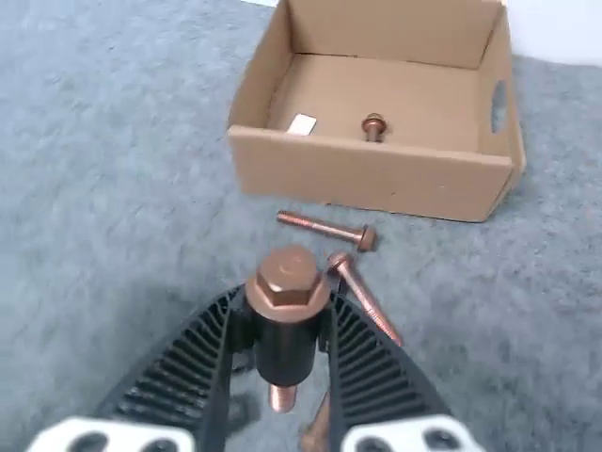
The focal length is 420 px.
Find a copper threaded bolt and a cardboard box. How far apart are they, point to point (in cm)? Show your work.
Copper threaded bolt: pixel (280, 397), depth ≈ 14.5 cm
Cardboard box: pixel (425, 63), depth ≈ 41.3 cm
Offset in the image plane ≈ 24.9 cm
Depth offset = 41.3 − 14.5 = 26.8 cm
Total distance = √(offset in the image plane² + depth offset²) = √(24.9² + 26.8²) = 36.6 cm
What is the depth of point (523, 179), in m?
0.34
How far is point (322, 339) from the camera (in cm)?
12.0
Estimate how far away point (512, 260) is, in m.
0.30
